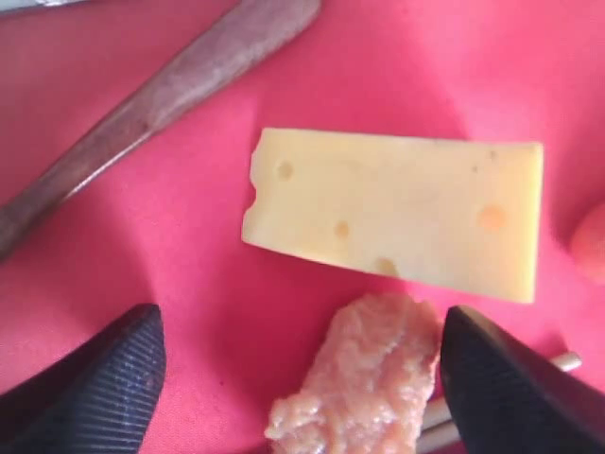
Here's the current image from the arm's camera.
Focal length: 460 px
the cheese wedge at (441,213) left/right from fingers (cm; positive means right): 2.9
